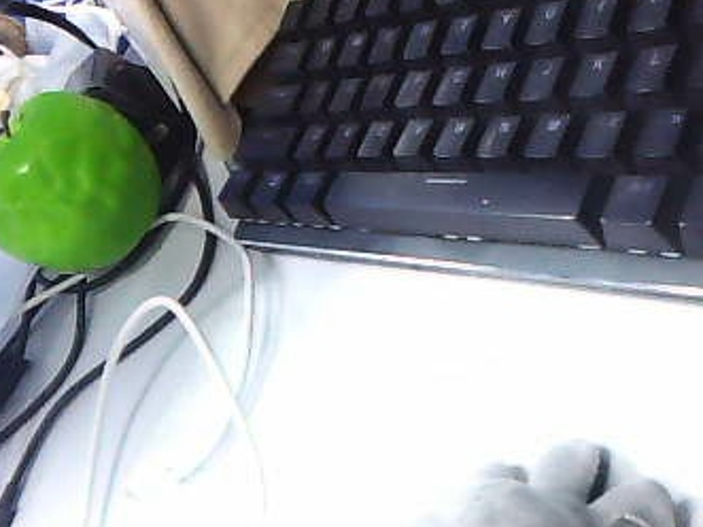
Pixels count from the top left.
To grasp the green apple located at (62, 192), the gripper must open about 7 cm.
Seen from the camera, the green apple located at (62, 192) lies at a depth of 41 cm.
